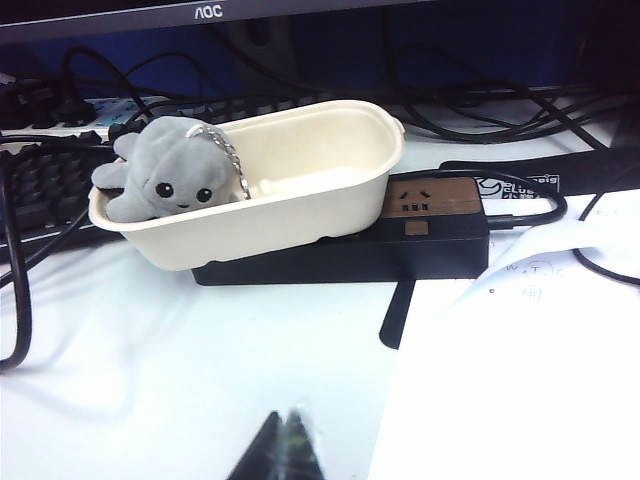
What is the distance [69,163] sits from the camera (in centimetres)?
40.4

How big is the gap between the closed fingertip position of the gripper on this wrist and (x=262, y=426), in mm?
144

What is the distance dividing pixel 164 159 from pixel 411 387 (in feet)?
0.582

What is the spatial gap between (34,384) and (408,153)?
0.335m

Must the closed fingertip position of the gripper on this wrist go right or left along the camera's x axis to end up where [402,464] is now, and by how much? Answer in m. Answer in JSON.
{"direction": "right", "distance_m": 0.043}

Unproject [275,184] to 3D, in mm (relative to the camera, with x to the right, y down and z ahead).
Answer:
(-37, -40, 338)

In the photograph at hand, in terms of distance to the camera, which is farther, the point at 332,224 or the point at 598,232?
the point at 598,232

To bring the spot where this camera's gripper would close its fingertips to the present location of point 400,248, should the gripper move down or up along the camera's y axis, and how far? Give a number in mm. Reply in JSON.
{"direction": "up", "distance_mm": 31}

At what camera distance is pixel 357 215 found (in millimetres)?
266

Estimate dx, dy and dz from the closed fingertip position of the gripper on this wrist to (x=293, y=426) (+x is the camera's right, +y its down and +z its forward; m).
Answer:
(-0.007, 0.055, 0.128)

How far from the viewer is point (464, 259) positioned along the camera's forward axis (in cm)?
27.7

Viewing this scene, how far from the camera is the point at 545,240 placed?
28.5 cm

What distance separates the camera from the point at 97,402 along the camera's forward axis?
0.252 metres

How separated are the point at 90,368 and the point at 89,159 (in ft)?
0.670

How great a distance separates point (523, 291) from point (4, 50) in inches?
22.27

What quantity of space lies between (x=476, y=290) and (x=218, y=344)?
0.159 m

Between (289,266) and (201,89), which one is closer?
(289,266)

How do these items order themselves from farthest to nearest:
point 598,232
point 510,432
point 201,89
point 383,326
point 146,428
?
point 201,89, point 598,232, point 383,326, point 146,428, point 510,432

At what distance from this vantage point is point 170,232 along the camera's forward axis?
0.246m

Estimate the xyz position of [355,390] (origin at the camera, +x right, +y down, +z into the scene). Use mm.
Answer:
(15, 78, 234)

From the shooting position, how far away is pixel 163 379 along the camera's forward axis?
0.258 m

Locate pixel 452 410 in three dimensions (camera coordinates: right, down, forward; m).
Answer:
(0.060, 0.082, 0.217)

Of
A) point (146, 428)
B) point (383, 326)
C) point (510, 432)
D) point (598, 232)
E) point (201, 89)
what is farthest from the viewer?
point (201, 89)

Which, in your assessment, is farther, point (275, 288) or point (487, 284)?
point (275, 288)

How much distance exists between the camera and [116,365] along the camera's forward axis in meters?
0.271

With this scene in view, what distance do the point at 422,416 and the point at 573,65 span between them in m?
0.423

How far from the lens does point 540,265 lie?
0.925ft
